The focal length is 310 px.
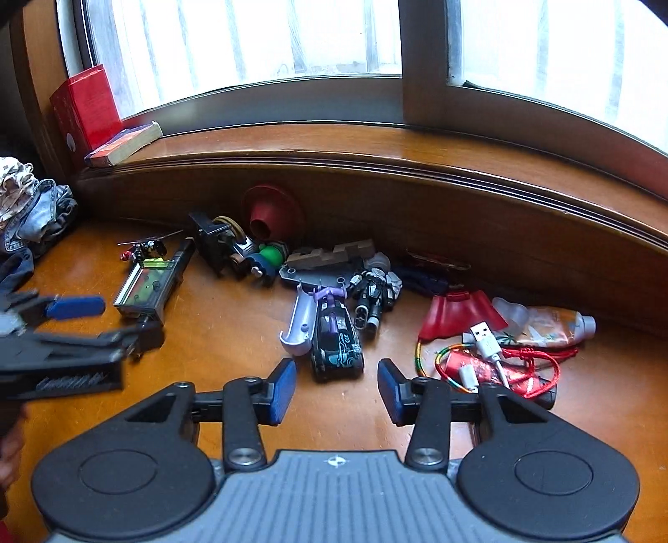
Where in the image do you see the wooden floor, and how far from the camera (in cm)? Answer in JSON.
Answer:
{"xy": [234, 334], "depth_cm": 23.8}

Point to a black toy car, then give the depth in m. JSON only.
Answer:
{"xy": [336, 342], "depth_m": 0.202}

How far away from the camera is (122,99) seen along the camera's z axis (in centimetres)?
50.5

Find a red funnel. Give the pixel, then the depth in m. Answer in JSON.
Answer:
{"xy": [272, 213], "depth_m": 0.263}

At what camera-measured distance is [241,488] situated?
4.7 centimetres

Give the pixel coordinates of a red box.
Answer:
(86, 108)

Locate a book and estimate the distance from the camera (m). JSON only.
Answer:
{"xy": [125, 144], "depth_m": 0.349}

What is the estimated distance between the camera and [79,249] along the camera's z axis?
37.9 centimetres

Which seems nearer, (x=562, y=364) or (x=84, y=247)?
(x=562, y=364)

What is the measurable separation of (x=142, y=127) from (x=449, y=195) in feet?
1.619

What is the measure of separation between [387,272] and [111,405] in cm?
25.7

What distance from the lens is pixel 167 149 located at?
0.327 m

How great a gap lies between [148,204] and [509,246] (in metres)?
0.427

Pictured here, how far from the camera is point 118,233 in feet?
1.275

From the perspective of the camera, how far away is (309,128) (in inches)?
11.42

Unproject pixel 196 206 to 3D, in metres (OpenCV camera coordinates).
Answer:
(-0.162, -0.099, 0.320)

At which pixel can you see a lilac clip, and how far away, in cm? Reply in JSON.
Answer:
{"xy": [297, 326], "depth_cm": 22.0}

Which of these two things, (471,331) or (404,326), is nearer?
(471,331)

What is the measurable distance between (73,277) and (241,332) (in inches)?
12.59

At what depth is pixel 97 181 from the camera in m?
0.376

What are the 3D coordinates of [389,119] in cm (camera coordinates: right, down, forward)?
(5.7, -19.2, 30.4)

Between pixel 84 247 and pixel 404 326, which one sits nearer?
pixel 404 326

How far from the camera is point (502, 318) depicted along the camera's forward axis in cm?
19.9
